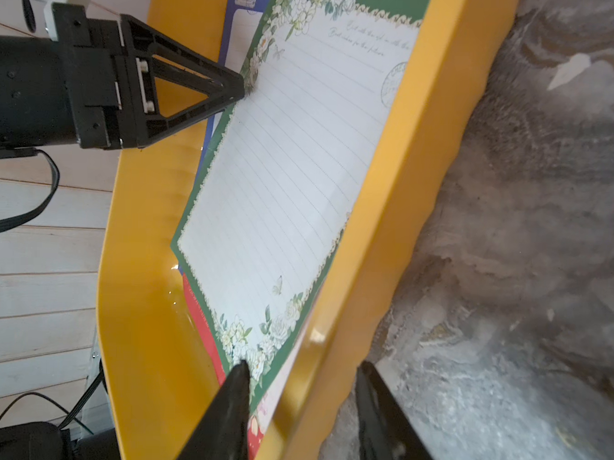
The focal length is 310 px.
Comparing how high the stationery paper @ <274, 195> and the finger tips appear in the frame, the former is higher.
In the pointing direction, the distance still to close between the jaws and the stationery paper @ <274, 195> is 117 mm.
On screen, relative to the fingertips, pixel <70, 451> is lower.
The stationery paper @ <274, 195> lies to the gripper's left.
